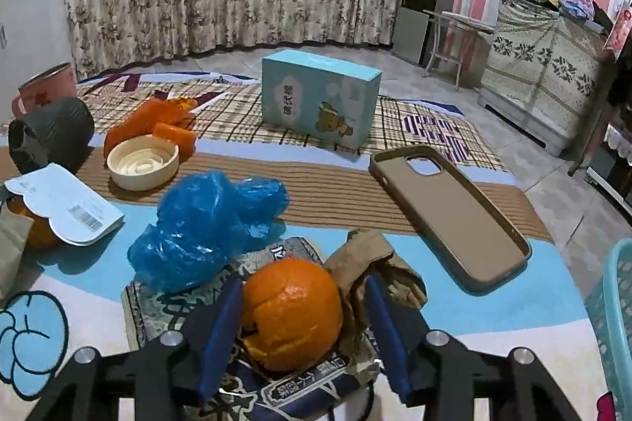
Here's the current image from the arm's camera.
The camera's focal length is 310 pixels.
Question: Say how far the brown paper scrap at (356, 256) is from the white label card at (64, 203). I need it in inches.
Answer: It's about 7.3 inches.

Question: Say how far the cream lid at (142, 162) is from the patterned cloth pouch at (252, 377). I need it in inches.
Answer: It's about 7.7 inches.

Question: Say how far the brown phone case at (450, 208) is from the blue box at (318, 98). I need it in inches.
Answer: It's about 5.9 inches.

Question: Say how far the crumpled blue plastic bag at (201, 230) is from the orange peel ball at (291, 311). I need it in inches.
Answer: It's about 2.1 inches.

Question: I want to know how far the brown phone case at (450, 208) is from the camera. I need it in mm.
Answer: That's 223 millimeters.

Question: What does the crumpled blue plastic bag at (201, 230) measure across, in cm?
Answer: 4.7 centimeters wide.

